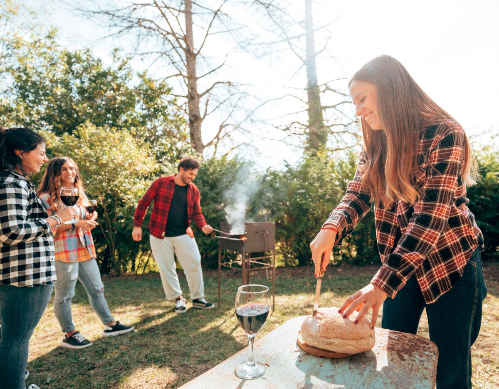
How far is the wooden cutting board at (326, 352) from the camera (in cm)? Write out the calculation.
Endpoints: (298, 331), (353, 354)
True size ~ 24.4 cm
Apparent size = sqrt((353 - 298)**2 + (354 - 331)**2) = 60 px
Focal length ~ 330 px
Depth = focal length * true size / apparent size = 330 * 24.4 / 60 = 134.2 cm
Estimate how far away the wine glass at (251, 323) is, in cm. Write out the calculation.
Endpoints: (253, 284), (251, 379)
True size ~ 37.2 cm
Apparent size = sqrt((253 - 251)**2 + (379 - 284)**2) = 95 px
Depth = focal length * true size / apparent size = 330 * 37.2 / 95 = 129.2 cm
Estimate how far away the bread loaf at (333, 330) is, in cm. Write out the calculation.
Endpoints: (301, 324), (375, 338)
True size ~ 30.6 cm
Apparent size = sqrt((375 - 301)**2 + (338 - 324)**2) = 75 px
Depth = focal length * true size / apparent size = 330 * 30.6 / 75 = 134.6 cm
